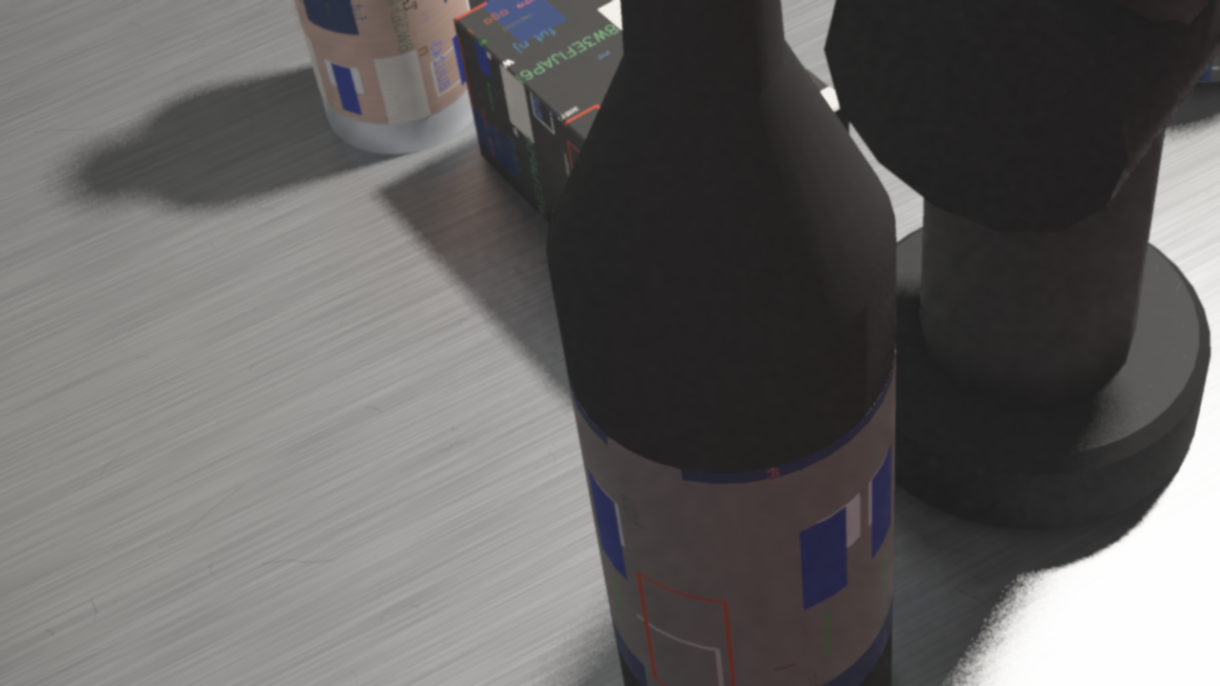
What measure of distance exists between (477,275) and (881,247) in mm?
289

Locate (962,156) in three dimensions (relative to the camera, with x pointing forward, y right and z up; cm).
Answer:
(50.3, 8.9, 4.7)

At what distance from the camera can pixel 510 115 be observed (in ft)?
2.228

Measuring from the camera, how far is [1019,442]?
577mm

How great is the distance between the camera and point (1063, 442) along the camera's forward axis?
575 mm

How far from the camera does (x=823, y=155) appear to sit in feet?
1.319

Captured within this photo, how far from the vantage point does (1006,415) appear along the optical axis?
1.914 ft

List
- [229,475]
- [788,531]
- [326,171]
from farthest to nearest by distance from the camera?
1. [326,171]
2. [229,475]
3. [788,531]

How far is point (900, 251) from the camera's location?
63.0 centimetres

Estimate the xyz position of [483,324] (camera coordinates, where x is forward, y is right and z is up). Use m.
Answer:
(0.675, -0.043, 0.006)

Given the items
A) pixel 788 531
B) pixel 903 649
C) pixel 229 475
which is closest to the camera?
pixel 788 531

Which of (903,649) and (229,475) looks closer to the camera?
(903,649)

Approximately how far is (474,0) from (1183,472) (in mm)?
338

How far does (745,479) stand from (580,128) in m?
0.225

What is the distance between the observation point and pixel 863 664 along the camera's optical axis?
51.9 centimetres

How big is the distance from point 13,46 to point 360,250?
19.6 cm

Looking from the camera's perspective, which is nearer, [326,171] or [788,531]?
[788,531]

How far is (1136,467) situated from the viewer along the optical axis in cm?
58.1

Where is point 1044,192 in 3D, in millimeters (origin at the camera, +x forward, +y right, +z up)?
(494, 107, 37)

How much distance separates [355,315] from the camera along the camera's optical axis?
2.241 ft

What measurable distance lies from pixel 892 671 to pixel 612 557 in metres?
0.120

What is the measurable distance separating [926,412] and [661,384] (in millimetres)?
189
